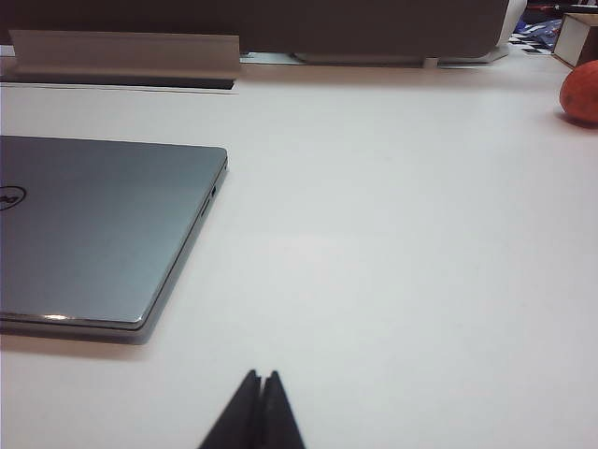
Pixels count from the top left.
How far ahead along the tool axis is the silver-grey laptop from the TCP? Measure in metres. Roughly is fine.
0.21 m
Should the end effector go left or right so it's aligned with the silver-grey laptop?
left
